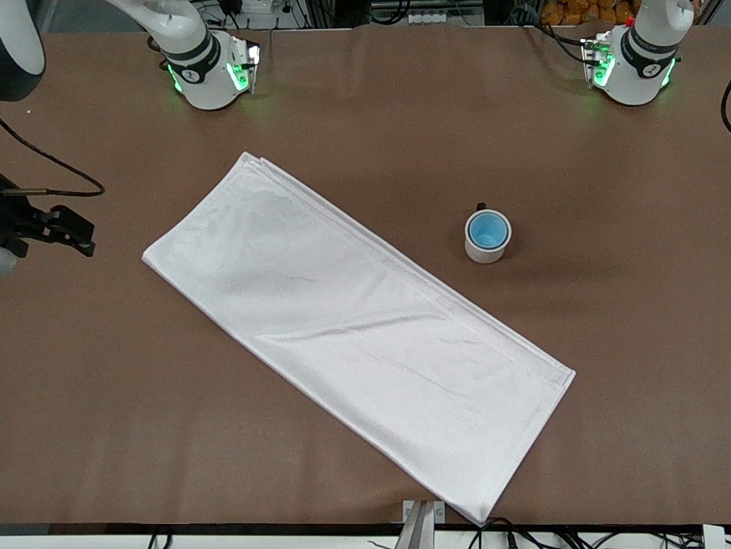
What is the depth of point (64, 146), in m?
1.26
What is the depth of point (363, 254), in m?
1.13
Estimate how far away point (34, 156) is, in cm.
124.3
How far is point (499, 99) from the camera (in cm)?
126.3
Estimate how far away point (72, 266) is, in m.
1.14
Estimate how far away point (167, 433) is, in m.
1.02
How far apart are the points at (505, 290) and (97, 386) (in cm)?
86.6
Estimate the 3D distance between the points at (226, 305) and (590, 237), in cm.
80.3
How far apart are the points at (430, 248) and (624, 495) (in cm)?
61.4
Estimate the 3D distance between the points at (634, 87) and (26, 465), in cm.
152.0
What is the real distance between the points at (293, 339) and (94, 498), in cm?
46.8
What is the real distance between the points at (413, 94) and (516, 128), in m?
0.27
